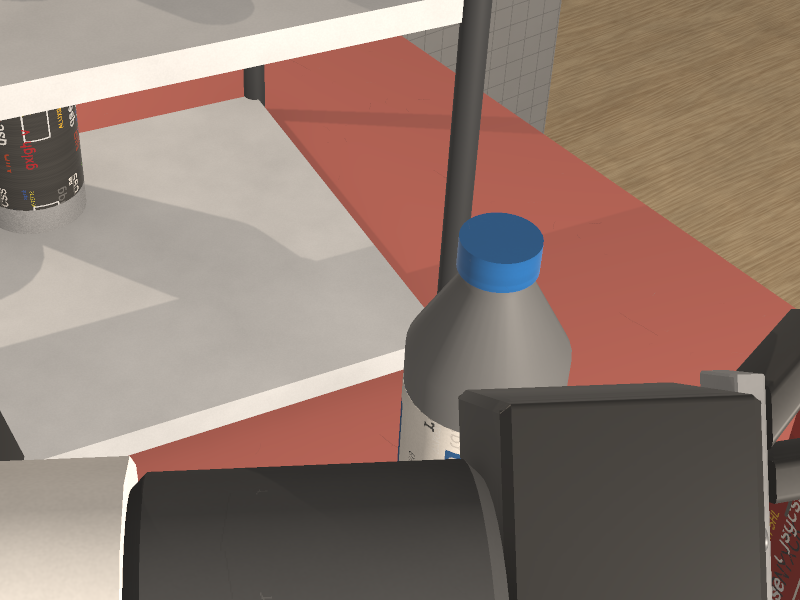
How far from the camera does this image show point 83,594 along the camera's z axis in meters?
0.234

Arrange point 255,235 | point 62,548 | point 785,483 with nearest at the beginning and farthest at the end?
point 62,548
point 785,483
point 255,235

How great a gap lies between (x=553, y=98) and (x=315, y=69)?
1284 millimetres

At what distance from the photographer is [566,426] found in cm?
24.9

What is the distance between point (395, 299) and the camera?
0.714 meters

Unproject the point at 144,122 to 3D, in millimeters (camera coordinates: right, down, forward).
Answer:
(-149, -103, 827)

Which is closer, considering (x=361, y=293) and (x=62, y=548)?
(x=62, y=548)

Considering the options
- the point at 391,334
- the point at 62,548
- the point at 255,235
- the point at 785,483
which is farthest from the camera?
the point at 255,235

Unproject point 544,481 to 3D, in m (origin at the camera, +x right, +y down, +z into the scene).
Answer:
(0.025, 0.032, 0.248)

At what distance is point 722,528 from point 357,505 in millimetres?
65

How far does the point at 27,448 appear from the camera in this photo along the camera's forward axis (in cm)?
62.3

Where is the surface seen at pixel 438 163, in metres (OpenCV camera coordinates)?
(0.023, -0.080, 0.834)

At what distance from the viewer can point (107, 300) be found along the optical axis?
70.3 cm

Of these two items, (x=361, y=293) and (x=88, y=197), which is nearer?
(x=361, y=293)

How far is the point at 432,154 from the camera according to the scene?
84.0 centimetres

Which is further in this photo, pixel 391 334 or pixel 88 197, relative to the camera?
pixel 88 197

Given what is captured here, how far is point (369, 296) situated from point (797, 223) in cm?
134.1

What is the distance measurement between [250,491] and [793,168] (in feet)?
6.196

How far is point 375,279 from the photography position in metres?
0.726

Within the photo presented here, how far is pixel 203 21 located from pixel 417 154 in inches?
12.11

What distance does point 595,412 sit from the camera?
0.249 meters

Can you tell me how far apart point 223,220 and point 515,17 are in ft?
3.680

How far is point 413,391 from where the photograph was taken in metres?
0.529
